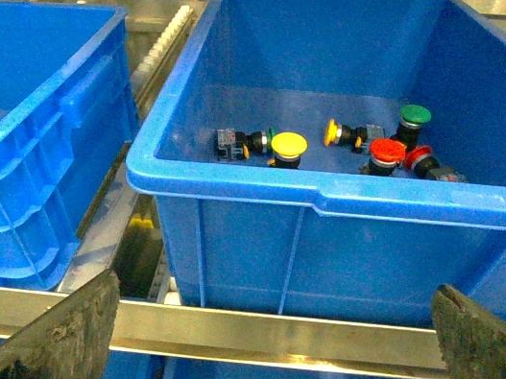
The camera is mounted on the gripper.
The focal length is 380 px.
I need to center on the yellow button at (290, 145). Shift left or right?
Right
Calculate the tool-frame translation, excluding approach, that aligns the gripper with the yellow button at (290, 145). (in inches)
2.1 inches right, 3.7 inches down
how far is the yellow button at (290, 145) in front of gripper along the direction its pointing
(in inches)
13.4 inches
